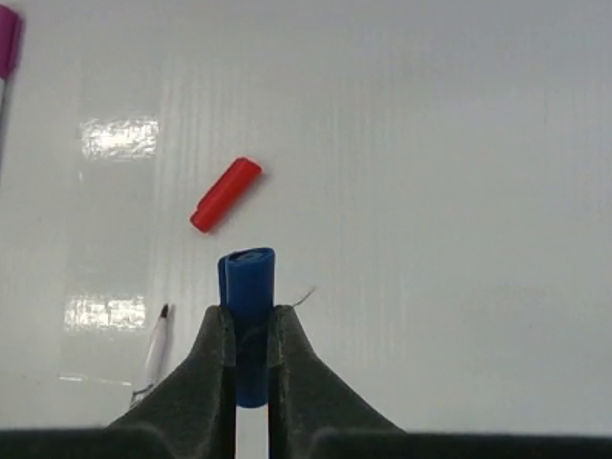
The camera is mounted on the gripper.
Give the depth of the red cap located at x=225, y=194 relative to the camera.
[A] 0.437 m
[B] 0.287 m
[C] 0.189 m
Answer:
B
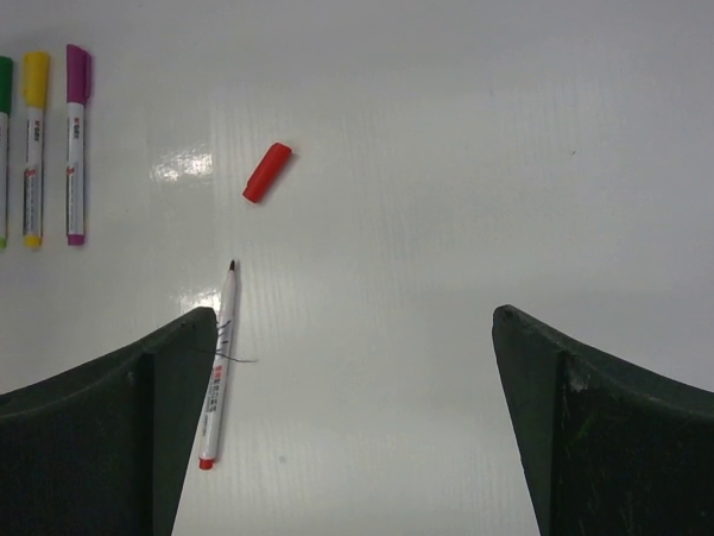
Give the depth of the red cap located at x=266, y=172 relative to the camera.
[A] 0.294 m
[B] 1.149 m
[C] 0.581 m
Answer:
A
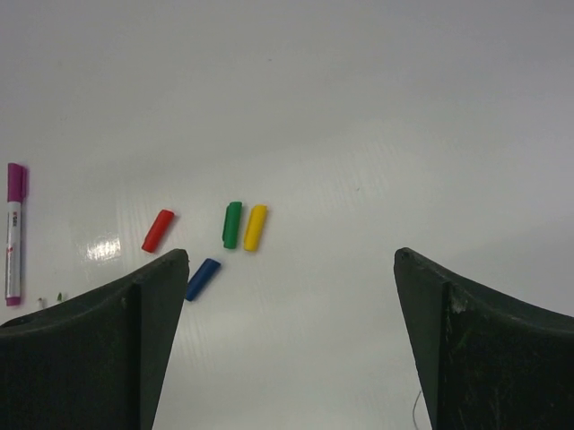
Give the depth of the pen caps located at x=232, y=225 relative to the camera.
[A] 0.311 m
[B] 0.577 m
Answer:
A
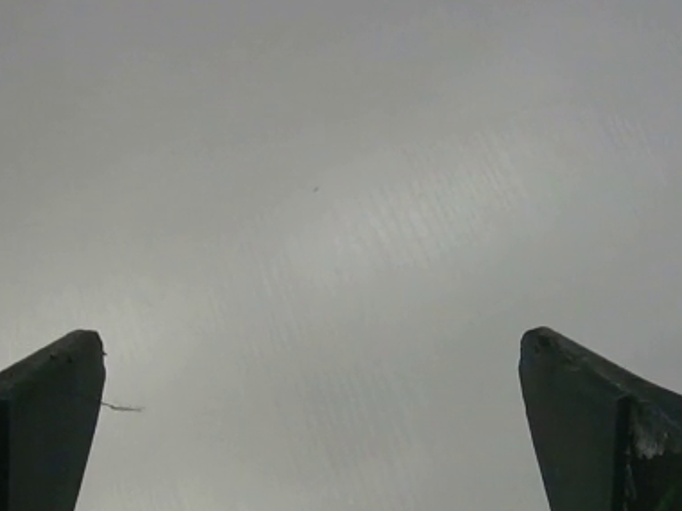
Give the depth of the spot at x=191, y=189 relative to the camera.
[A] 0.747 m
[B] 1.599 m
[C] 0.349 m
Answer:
C
